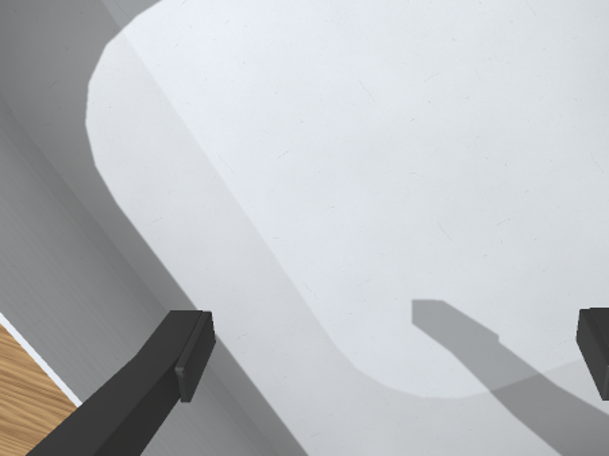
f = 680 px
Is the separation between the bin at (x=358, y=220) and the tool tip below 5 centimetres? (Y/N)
N
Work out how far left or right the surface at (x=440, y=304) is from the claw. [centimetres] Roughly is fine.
Roughly 2 centimetres right.
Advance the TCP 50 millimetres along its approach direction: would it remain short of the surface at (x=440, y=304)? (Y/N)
Y
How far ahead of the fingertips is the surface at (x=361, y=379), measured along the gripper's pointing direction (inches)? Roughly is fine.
3 inches more.
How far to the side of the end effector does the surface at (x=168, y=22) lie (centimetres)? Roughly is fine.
Estimate: 7 centimetres left.
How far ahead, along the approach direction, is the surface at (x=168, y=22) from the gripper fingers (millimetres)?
About 86 millimetres along the axis.
